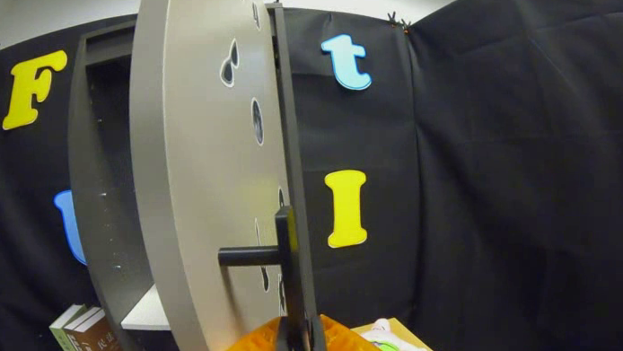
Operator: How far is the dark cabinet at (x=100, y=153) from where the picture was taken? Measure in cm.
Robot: Somewhere near 46.0 cm.
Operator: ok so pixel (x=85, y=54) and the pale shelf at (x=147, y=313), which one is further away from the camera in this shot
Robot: The pale shelf at (x=147, y=313) sits farther back.
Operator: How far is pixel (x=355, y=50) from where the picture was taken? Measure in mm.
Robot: It's 1034 mm away.
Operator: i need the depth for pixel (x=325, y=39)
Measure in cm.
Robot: Maybe 99.9 cm.
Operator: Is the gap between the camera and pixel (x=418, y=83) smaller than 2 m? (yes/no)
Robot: yes
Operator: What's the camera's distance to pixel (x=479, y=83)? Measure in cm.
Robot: Roughly 82.7 cm.
